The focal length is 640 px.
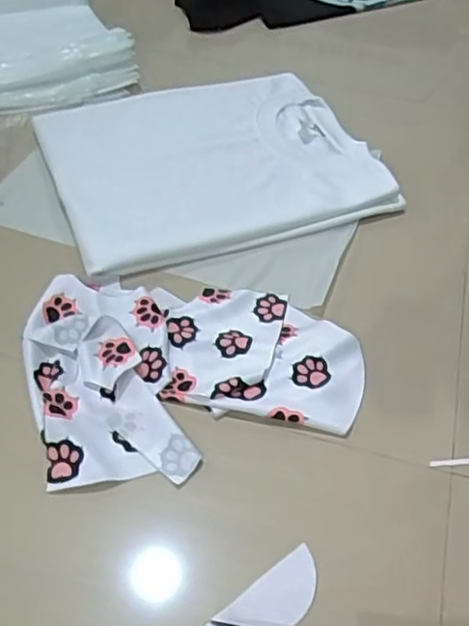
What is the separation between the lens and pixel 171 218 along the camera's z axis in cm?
68.0

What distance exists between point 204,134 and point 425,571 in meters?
0.545

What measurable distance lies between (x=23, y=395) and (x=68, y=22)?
61.5 cm

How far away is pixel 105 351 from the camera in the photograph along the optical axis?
0.570 meters

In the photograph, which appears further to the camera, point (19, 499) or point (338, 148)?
point (338, 148)

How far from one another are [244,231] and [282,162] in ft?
0.421

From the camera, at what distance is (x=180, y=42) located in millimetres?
1035

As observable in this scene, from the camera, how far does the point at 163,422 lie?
1.731 ft

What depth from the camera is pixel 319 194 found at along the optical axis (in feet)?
2.381

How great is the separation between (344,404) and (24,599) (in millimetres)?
297

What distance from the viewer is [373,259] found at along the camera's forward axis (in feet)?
2.257

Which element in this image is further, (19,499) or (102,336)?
(102,336)

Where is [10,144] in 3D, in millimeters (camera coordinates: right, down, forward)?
(-277, -209, 807)

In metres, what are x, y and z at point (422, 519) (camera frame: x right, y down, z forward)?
(0.148, 0.162, 0.491)

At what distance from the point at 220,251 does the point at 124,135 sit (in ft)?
0.648

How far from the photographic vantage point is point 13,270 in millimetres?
645

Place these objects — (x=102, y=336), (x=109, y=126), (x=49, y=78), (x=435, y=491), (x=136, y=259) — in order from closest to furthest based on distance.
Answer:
(x=435, y=491), (x=102, y=336), (x=136, y=259), (x=109, y=126), (x=49, y=78)

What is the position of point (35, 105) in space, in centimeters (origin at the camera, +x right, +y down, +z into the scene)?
(-25.3, -26.3, 82.8)

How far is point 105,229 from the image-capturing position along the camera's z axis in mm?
670

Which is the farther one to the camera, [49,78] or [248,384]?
[49,78]

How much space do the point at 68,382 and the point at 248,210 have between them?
0.278 metres

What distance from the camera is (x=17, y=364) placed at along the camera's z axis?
1.866 feet

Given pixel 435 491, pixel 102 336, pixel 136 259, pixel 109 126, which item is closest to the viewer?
pixel 435 491
